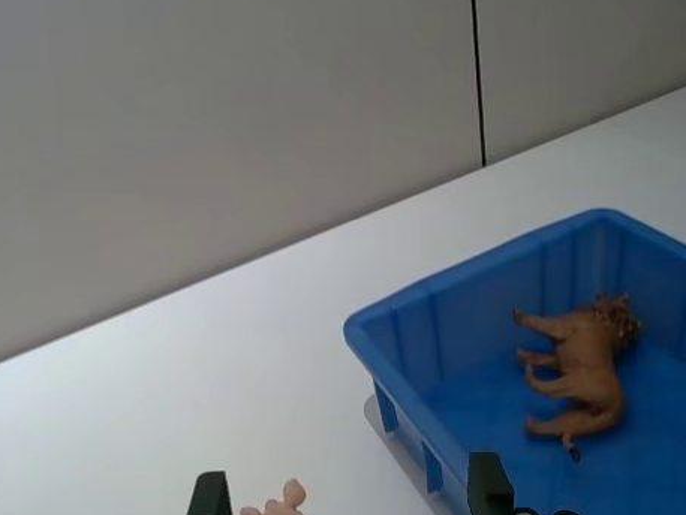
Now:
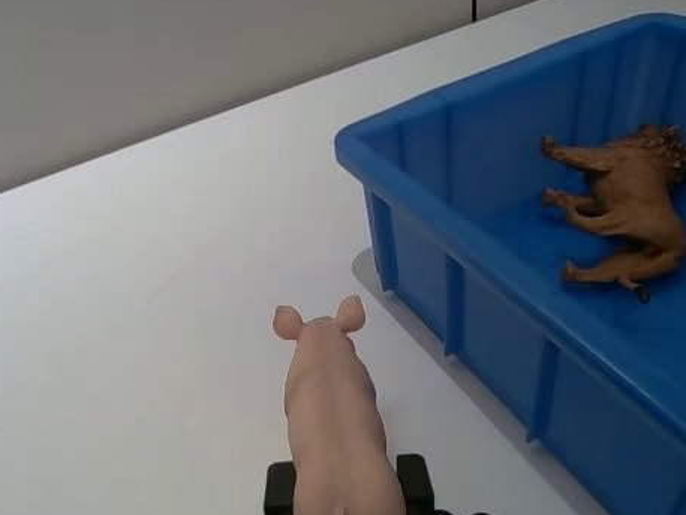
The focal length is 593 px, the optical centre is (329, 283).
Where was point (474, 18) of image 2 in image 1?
[483, 162]
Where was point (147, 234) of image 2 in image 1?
[204, 371]
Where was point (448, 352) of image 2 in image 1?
[431, 490]
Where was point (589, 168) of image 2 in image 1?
[550, 335]
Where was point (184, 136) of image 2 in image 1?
[236, 278]
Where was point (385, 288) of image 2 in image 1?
[387, 430]
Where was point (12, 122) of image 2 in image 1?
[101, 271]
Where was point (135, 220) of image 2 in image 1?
[195, 358]
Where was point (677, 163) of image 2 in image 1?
[621, 333]
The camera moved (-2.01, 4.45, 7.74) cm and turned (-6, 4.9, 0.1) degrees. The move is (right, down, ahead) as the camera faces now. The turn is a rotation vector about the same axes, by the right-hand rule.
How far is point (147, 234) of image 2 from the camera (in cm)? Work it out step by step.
Match in image 1: (204, 371)
Lens distortion: small
With the camera's turn undone = (204, 371) rotated by (6, -4.9, -0.1) degrees = (152, 310)
Parallax in y = 310 - 234 = 76 px
Pixels from centre = 310 - 283 = 27 px
Depth = (focal length * move down - pixels from centre * move ahead) / parallax = (593 * 4.45 - 27 * 7.74) / 76 = (2638.85 - 208.98) / 76 = 2429.87 / 76 = 32.0 cm
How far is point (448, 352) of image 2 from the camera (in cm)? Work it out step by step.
Match in image 1: (431, 490)
Lens distortion: small
With the camera's turn undone = (431, 490) rotated by (6, -4.9, -0.1) degrees = (377, 421)
Parallax in x = 377 - 448 = -71 px
Pixels from centre = 377 - 329 = 48 px
Depth = (focal length * move right - pixels from centre * move ahead) / parallax = (593 * (-2.01) - 48 * 7.74) / (-71) = (-1191.93 - 371.52) / (-71) = -1563.45 / (-71) = 22.0 cm
